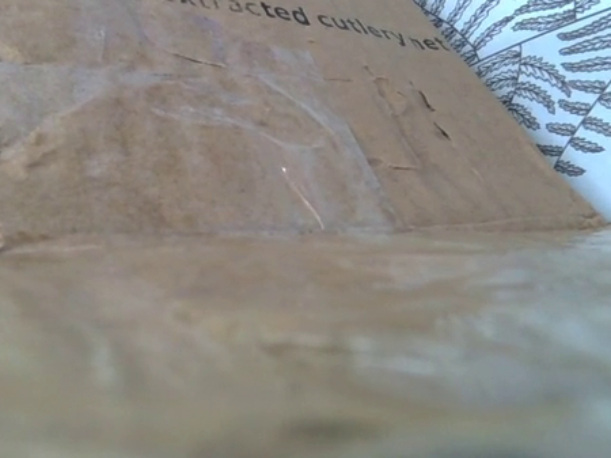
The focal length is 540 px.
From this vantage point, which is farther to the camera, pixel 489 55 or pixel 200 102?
pixel 489 55

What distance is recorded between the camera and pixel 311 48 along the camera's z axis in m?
0.105

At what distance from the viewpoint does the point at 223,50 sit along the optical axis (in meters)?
0.092

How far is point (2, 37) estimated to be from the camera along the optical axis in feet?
0.234

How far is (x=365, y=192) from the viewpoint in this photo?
0.083 meters

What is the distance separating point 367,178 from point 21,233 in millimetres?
51

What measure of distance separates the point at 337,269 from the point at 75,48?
5.2 cm

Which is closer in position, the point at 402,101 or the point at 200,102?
the point at 200,102

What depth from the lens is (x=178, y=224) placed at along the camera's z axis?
0.209ft

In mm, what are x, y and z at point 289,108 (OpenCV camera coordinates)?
(-3, -20, 89)

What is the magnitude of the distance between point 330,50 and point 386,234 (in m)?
0.048

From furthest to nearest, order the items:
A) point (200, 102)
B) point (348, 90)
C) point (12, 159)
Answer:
point (348, 90)
point (200, 102)
point (12, 159)

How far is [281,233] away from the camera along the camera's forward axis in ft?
0.229

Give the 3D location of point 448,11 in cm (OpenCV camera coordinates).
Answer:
(4.0, -6.1, 15.2)

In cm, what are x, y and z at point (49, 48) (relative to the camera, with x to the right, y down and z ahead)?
(-3.7, -2.6, 7.4)

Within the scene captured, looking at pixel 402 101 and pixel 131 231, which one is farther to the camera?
pixel 402 101

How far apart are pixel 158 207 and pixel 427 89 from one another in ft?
0.234

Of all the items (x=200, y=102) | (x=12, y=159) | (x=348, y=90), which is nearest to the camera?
(x=12, y=159)

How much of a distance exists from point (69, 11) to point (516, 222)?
0.082 meters

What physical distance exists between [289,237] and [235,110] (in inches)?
0.99

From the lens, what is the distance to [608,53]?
0.389 ft

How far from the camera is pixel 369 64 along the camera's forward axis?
0.110 m

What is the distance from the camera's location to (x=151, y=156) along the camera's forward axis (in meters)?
0.069
